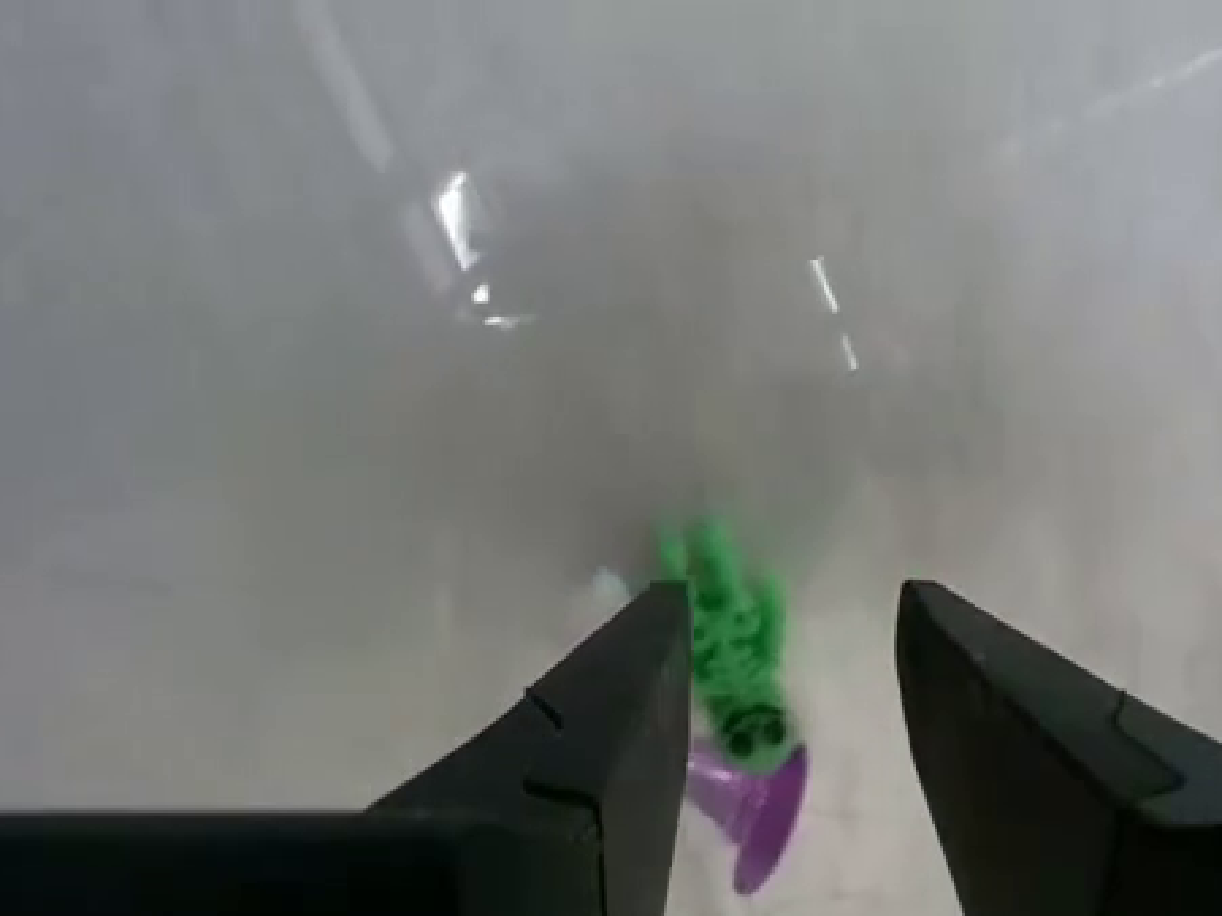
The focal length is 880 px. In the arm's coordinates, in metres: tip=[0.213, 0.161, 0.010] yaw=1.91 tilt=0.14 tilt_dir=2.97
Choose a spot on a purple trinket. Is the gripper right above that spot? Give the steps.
Purple trinket: at (757, 808)
Where the gripper would land: (797, 581)
Offset right in the picture ≈ -0.006 m
Offset up in the picture ≈ -0.034 m
Picture right, in the arm's axes = (cos(yaw), sin(yaw)) = (cos(1.91), sin(1.91)) = (-0.333, 0.943)
Picture up, in the arm's axes = (-sin(yaw), cos(yaw)) = (-0.943, -0.333)
Move = offset right × picture right + offset up × picture up = -0.006 × (-0.333, 0.943) + (-0.034) × (-0.943, -0.333) = (0.034, 0.006) m
Target = tip + move = (0.213, 0.161) + (0.034, 0.006) = (0.247, 0.167) m
Length of the move = √(0.034² + 0.006²) = 0.035 m
Lined up (within 0.02 m)? 0.035 ≥ 0.02, so no
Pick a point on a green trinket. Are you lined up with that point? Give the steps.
Green trinket: at (735, 638)
Where the gripper would land: (797, 581)
Offset right in the picture ≈ -0.009 m
Offset up in the picture ≈ -0.004 m
Picture right, in the arm's axes = (cos(yaw), sin(yaw)) = (cos(1.91), sin(1.91)) = (-0.333, 0.943)
Picture up, in the arm's axes = (-sin(yaw), cos(yaw)) = (-0.943, -0.333)
Move = offset right × picture right + offset up × picture up = -0.009 × (-0.333, 0.943) + (-0.004) × (-0.943, -0.333) = (0.007, -0.007) m
Target = tip + move = (0.213, 0.161) + (0.007, -0.007) = (0.220, 0.154) m
Length of the move = √(0.007² + (-0.007)²) = 0.010 m
Lined up (within 0.02 m)? 0.010 < 0.02, so yes
